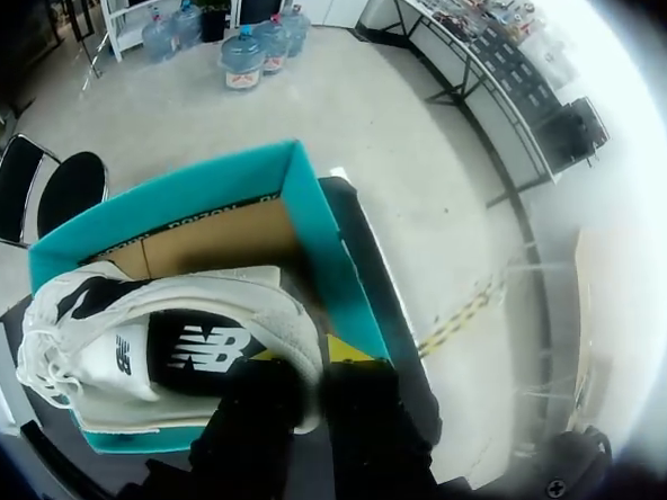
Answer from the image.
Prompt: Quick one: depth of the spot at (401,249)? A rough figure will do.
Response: The depth is 1.4 m.

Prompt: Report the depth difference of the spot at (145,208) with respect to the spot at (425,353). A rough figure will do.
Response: -1.1 m.

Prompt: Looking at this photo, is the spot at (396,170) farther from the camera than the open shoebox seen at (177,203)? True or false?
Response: true

